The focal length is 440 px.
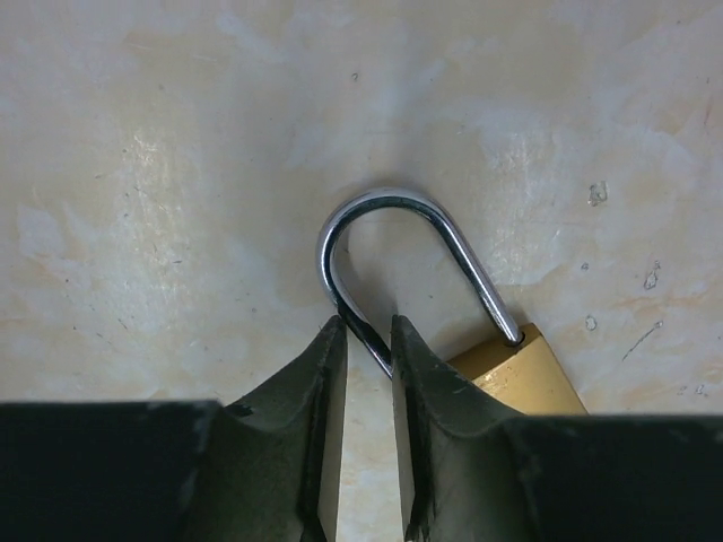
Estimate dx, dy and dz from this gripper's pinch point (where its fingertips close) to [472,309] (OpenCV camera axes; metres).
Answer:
(0.035, -0.006, 0.001)

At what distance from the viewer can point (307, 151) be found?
129 mm

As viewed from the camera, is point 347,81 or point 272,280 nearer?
point 347,81

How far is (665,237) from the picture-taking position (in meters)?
0.143

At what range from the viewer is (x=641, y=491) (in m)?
0.030

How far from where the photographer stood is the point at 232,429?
35 millimetres

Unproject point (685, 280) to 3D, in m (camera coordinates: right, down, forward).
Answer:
(0.109, 0.003, 0.149)

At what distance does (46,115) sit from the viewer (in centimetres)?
12.2

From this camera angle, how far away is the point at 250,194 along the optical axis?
0.133 m

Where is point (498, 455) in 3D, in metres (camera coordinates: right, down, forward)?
(0.010, 0.014, 0.033)

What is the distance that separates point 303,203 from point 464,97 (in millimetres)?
56

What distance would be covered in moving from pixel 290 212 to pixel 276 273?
0.83 inches

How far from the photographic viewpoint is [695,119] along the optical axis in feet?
0.422

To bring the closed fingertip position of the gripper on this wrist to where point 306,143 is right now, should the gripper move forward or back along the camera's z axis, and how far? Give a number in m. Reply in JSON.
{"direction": "back", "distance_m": 0.021}

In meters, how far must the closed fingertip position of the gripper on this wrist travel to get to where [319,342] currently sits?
0.034

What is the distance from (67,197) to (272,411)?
0.105 m

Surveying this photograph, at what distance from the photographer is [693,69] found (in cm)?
12.3

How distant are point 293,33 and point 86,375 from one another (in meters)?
0.135

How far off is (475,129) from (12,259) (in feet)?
0.488

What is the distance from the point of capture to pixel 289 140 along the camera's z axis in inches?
5.01

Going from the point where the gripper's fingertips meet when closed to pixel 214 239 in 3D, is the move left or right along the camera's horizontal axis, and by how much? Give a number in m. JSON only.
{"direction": "left", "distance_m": 0.049}

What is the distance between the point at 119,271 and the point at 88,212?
2.0 cm

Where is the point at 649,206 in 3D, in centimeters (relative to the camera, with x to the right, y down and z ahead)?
(8.9, -2.1, 13.9)

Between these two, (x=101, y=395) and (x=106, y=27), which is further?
(x=101, y=395)

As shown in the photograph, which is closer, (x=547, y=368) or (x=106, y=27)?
(x=106, y=27)
